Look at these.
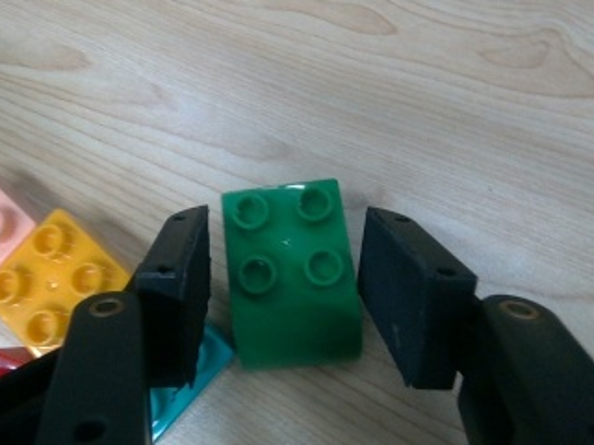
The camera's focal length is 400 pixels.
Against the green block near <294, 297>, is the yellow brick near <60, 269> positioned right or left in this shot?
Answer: left
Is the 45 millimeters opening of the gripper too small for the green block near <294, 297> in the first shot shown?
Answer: no
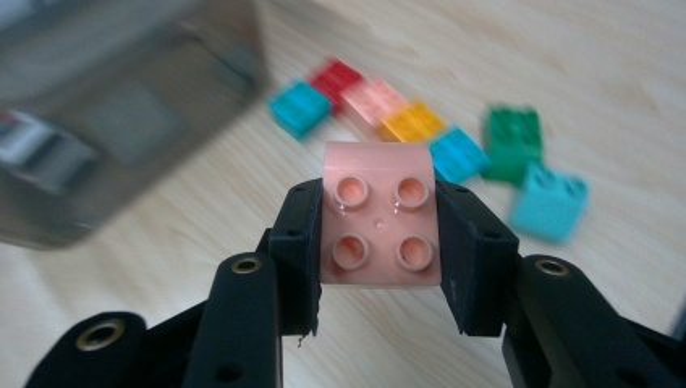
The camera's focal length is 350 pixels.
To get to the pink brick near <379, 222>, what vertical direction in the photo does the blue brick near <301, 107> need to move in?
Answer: down
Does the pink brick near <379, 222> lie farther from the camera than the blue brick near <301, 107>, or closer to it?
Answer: closer
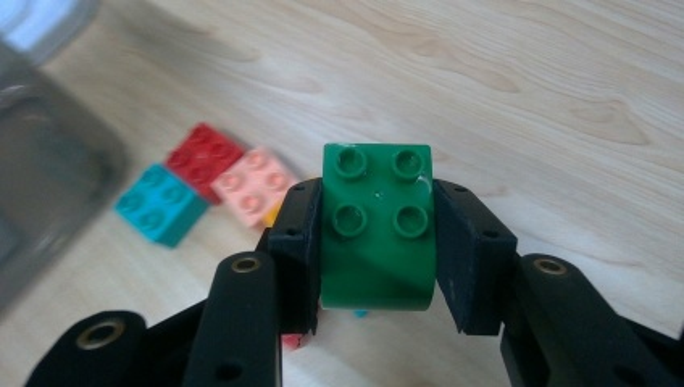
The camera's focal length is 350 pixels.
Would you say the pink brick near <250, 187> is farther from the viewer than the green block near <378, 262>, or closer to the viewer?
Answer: farther
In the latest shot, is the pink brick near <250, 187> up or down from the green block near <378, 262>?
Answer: up
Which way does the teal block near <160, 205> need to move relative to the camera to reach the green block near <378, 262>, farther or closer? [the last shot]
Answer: closer
